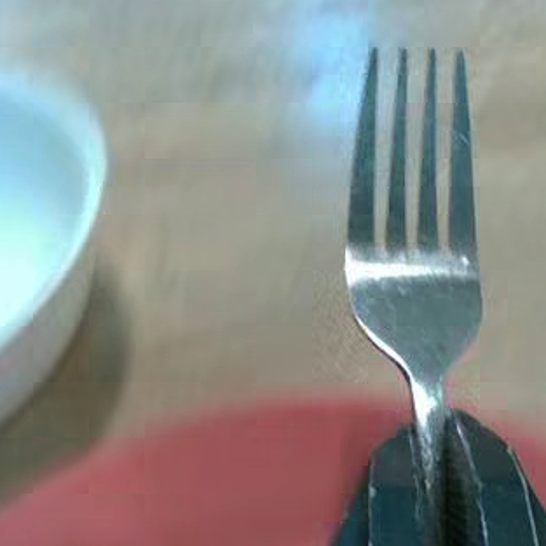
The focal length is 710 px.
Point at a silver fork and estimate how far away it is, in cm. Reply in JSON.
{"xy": [412, 292], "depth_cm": 11.9}
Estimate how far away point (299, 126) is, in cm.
28.9
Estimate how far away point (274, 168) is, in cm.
27.3
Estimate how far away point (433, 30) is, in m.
0.332
